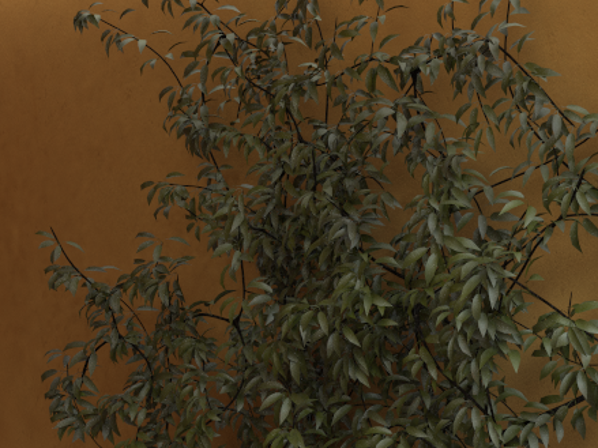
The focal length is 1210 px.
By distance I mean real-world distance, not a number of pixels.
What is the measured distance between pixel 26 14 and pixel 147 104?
905 millimetres

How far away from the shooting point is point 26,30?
5.14 meters

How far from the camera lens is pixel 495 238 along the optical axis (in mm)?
3472

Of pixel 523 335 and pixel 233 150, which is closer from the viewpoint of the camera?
pixel 523 335

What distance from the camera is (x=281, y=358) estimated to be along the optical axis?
3.48 meters

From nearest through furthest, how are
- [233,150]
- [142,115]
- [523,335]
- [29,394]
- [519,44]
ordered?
[519,44] < [523,335] < [233,150] < [142,115] < [29,394]

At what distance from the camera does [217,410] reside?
366 centimetres

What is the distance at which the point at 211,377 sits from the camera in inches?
147

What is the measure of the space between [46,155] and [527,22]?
222 centimetres

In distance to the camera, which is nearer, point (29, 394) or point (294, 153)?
point (294, 153)

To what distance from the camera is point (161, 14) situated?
462 cm

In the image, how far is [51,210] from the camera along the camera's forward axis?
4.98 meters

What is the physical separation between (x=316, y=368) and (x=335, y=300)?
569 mm

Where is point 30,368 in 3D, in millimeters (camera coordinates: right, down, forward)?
(-1129, 611, 5010)

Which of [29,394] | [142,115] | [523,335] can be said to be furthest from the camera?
[29,394]

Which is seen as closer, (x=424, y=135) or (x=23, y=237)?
(x=424, y=135)

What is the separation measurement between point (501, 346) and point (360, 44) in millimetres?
1299

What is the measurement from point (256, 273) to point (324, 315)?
90cm

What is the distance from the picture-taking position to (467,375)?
3401mm

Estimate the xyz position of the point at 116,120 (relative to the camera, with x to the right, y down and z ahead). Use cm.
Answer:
(-72, -41, 475)

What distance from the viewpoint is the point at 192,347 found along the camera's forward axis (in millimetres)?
3832

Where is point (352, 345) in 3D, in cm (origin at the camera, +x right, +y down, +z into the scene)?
(15, 34, 345)

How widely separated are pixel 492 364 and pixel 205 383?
3.30 ft
